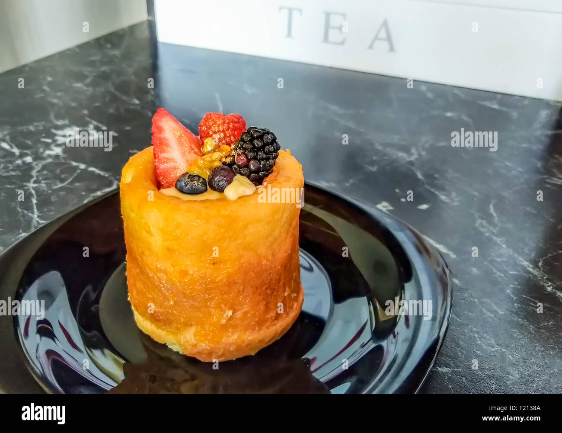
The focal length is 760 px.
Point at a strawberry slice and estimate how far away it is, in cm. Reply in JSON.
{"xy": [172, 148], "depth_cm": 30.4}
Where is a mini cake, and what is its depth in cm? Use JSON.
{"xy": [212, 236], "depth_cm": 28.9}
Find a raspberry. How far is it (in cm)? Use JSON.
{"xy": [222, 127], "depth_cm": 31.0}
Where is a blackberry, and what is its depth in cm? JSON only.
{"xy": [254, 155], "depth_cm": 29.9}
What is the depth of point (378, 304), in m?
0.313
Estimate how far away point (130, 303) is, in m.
0.321
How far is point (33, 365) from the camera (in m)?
0.265
